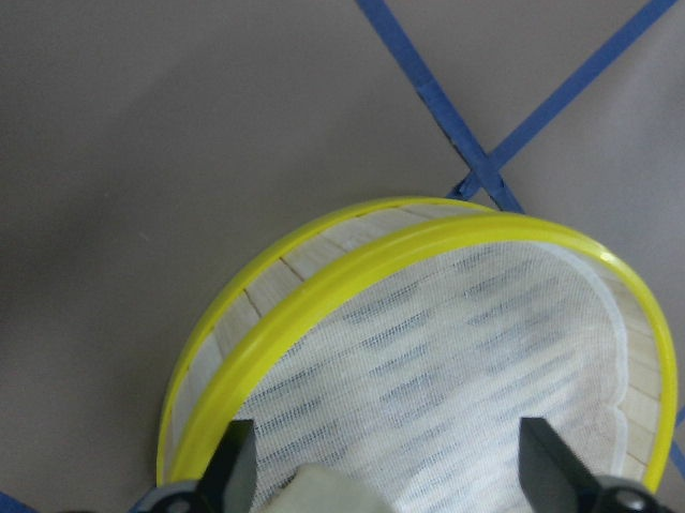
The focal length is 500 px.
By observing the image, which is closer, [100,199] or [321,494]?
[100,199]

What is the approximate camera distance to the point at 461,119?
217 mm

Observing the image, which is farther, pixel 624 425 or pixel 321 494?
pixel 624 425

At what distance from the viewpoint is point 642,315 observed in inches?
8.18

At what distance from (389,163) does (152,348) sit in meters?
0.122

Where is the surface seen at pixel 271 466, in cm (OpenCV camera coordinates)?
(-2.7, 8.1, 19.3)

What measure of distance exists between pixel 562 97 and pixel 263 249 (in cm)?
15.7

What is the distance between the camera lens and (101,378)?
7.49 inches

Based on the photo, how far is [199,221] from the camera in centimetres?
18.9

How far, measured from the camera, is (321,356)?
0.188 meters

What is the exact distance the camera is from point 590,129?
24.3 centimetres

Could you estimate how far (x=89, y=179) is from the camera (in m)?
0.173

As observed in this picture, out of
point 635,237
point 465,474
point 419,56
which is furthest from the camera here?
point 635,237

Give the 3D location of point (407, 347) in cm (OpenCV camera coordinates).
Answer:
(2.7, 3.7, 20.2)

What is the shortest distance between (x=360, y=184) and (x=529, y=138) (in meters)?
0.087

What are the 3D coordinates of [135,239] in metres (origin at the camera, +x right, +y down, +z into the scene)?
(-0.076, -0.006, 0.183)

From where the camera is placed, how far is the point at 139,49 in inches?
6.65

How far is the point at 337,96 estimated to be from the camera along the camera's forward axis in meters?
0.196

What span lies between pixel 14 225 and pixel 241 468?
0.114 m

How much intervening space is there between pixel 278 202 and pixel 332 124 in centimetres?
3.8

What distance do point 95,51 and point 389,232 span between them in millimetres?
114

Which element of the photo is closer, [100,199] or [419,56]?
[100,199]

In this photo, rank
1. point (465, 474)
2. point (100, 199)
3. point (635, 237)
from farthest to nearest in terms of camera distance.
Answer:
point (635, 237) > point (465, 474) > point (100, 199)
